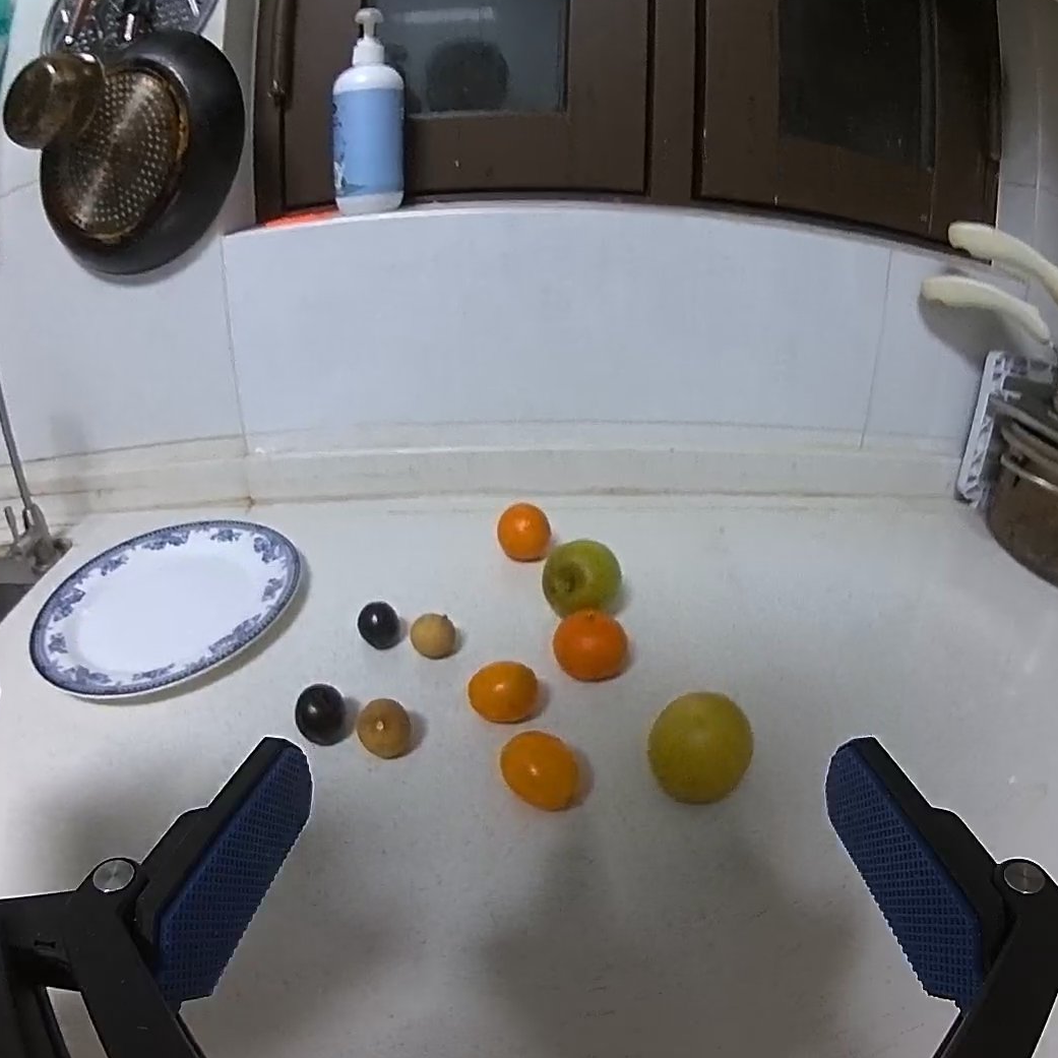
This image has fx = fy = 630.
- the yellow-green fruit at 703,734 width (real) (mm): 46
